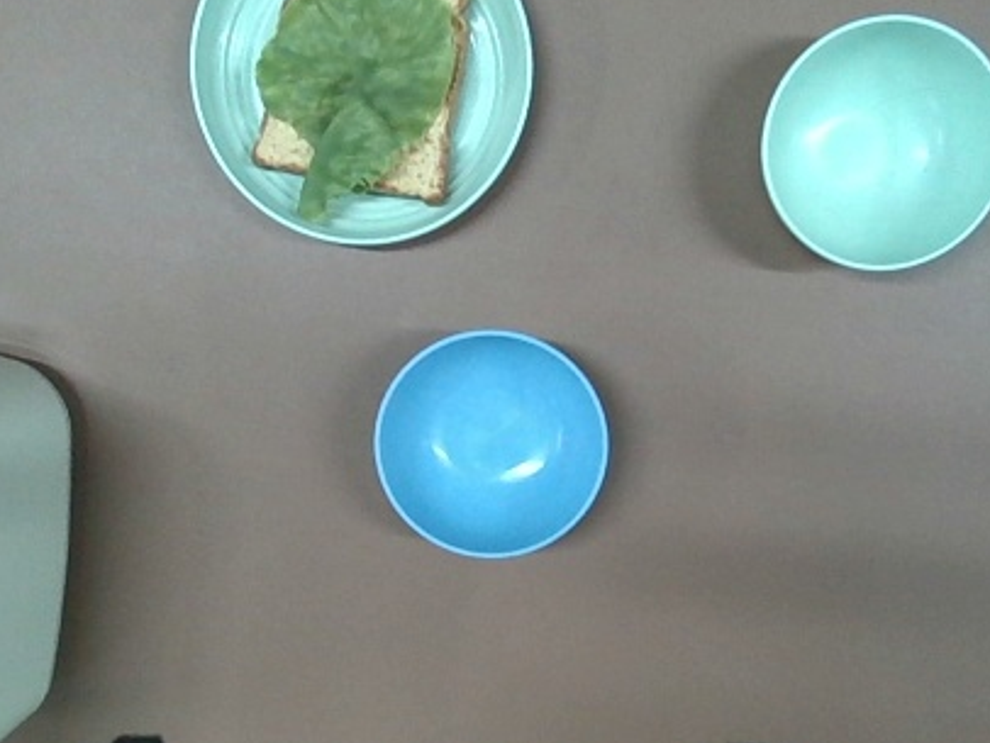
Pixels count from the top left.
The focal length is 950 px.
What displacement of the blue bowl at (488, 442), in camera-frame left/right, up/down and forward/back, would make it coincide with the green bowl at (891, 118)? Round it.
Right: 24 centimeters, up: 19 centimeters, back: 5 centimeters.

Hey, can you tell me if the blue bowl at (488, 442) is wider than 7 centimeters?
Yes.

